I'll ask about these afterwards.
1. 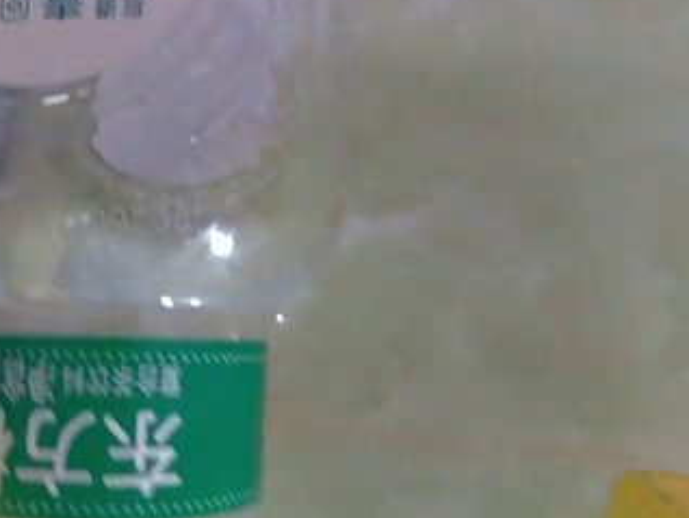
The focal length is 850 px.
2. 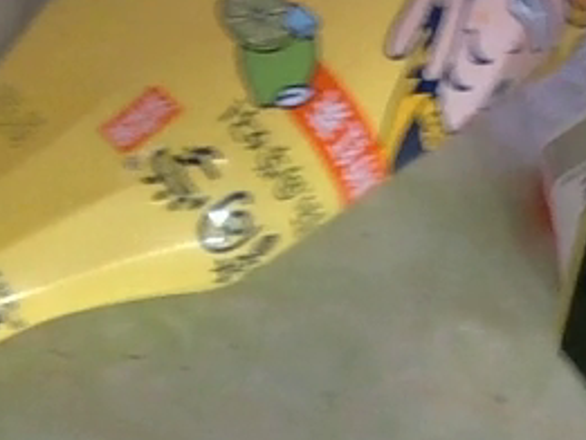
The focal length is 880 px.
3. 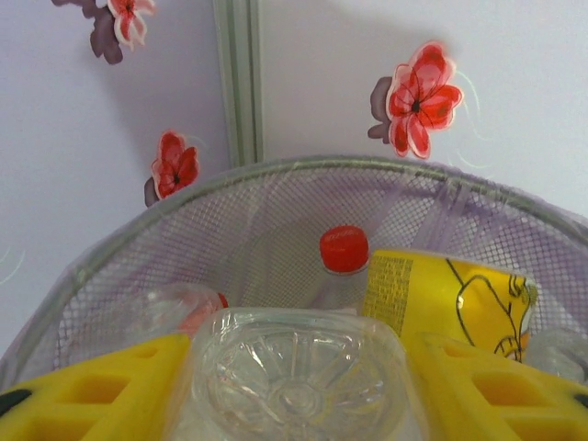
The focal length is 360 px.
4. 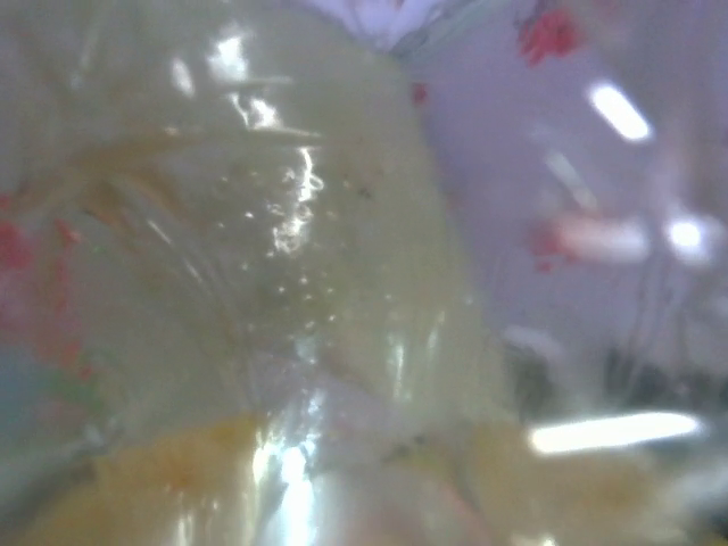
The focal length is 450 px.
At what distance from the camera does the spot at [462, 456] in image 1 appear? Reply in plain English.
That's 5.0 inches.
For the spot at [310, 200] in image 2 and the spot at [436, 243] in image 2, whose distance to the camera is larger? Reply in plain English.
the spot at [436, 243] in image 2
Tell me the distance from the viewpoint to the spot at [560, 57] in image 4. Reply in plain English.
Close to 23.5 inches.
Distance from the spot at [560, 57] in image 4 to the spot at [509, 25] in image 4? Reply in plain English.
roughly 3.4 inches
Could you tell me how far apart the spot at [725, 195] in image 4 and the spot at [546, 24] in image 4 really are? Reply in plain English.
About 12.2 inches apart.
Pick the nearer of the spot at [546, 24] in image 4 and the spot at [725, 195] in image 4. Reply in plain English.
The closer one is the spot at [725, 195] in image 4.
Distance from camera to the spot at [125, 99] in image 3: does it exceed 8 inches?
yes
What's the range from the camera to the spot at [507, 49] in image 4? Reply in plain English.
I'd say 24.8 inches.
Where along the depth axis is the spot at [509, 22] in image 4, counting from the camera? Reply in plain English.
Looks like 24.5 inches.
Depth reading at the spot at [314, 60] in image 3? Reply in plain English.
About 15.5 inches from the camera.
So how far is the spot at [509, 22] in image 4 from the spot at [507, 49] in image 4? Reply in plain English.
About 1.4 inches apart.
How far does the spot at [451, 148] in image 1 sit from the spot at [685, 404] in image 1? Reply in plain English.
About 1.9 inches, straight-line.
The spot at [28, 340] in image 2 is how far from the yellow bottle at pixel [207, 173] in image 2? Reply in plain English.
Best guess: 2.6 inches.
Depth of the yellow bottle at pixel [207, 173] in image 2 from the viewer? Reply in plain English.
The yellow bottle at pixel [207, 173] in image 2 sits about 6.4 inches away.
